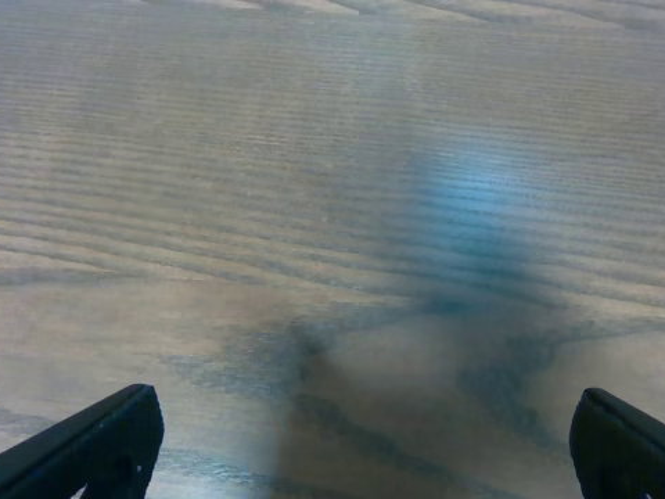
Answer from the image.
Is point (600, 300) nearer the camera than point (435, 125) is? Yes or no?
Yes
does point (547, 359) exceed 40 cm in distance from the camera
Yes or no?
No
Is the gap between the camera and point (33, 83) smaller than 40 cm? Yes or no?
Yes
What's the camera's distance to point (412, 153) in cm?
22.2
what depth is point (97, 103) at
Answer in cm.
25.0
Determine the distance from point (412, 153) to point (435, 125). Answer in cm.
2.2
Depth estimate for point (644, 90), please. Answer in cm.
23.1
